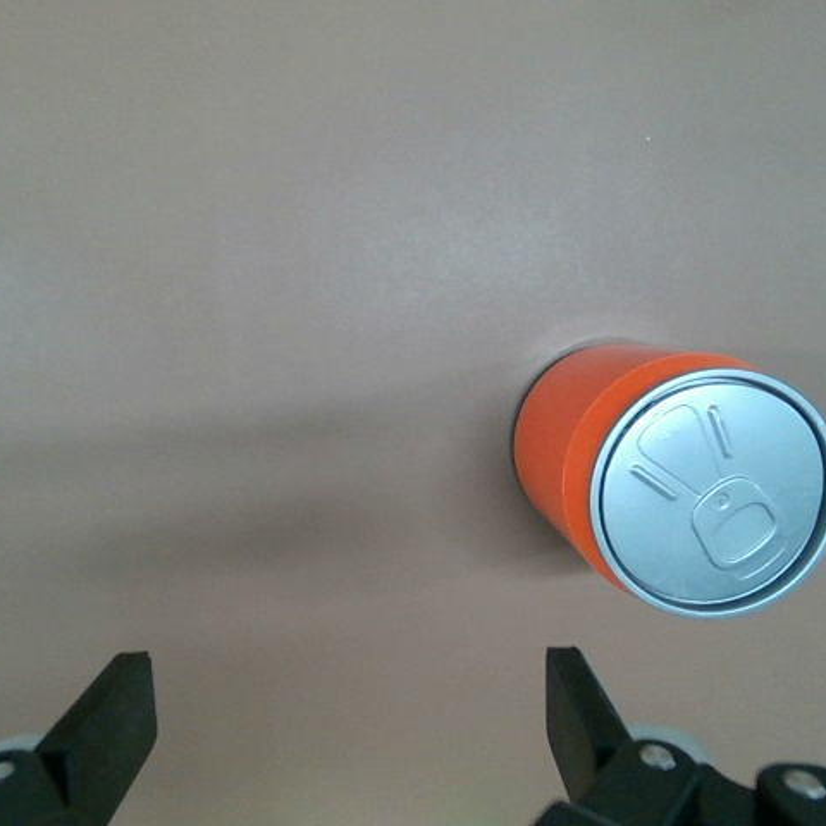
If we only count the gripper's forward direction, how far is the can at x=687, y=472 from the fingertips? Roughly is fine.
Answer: About 26 centimetres, forward only.
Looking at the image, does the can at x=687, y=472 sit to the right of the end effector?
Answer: yes
